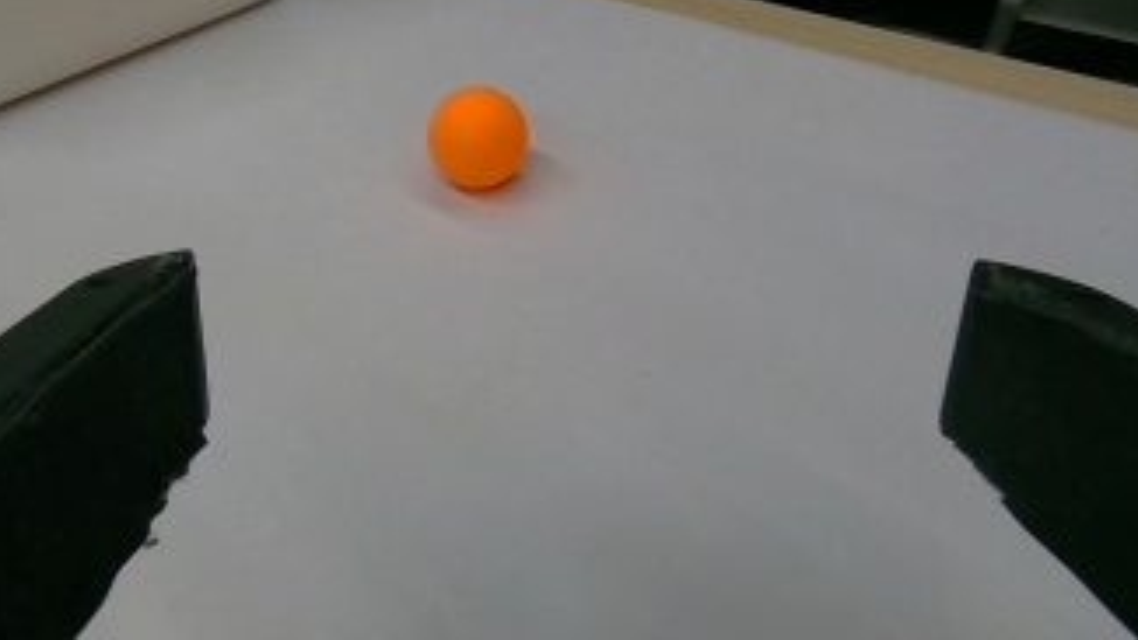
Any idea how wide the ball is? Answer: I'd put it at 3.8cm.
